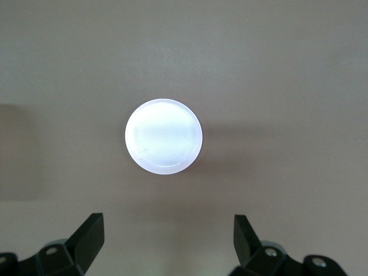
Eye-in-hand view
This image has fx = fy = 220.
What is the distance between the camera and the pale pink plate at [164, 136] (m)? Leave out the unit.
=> 0.545
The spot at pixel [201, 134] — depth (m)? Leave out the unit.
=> 0.528
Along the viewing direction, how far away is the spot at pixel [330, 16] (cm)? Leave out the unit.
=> 48.4
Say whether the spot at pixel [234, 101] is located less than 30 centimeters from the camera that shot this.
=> Nope
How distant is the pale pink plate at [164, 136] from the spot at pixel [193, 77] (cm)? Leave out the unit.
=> 15.7
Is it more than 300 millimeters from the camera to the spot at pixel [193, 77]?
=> Yep
